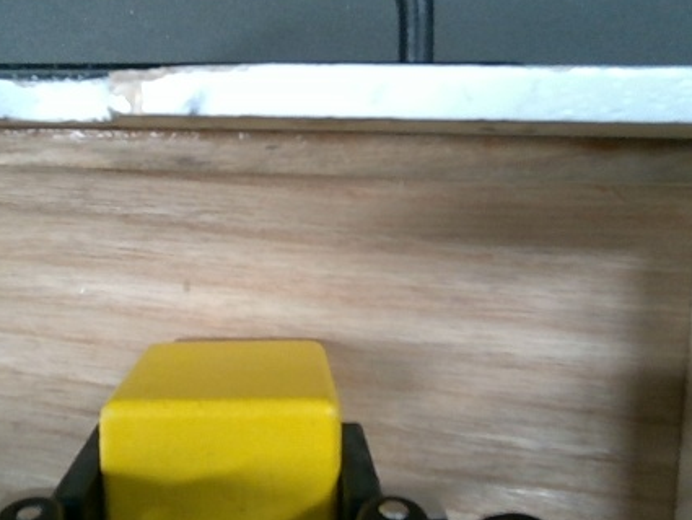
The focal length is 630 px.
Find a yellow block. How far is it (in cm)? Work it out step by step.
Pixel: (220, 476)
Edge pixels: (105, 483), (336, 483)
Span in pixels = 336 - 105 = 231 px
Actual span ~ 4.8 cm
Distance = focal length * actual span / span in pixels = 630 * 4.8 / 231 = 13.1 cm
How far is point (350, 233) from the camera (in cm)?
17.2
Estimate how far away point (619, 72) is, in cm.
9.7
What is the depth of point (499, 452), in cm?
17.4
